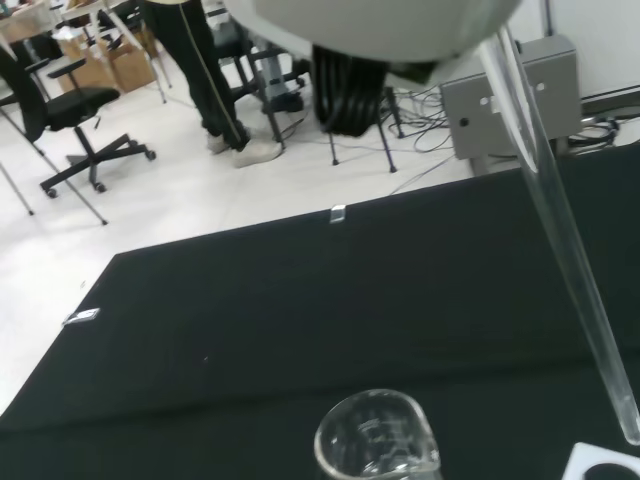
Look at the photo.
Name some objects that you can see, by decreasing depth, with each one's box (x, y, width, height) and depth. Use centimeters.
1. cardboard box: [59, 37, 95, 56]; 499.1 cm
2. black office chair: [0, 49, 156, 149]; 332.1 cm
3. gray metal box: [441, 35, 140, 124]; 216.8 cm
4. silver metal clip: [330, 205, 16, 19]; 81.6 cm
5. silver metal clip: [62, 308, 38, 19]; 77.7 cm
6. glass beaker: [314, 389, 127, 91]; 40.6 cm

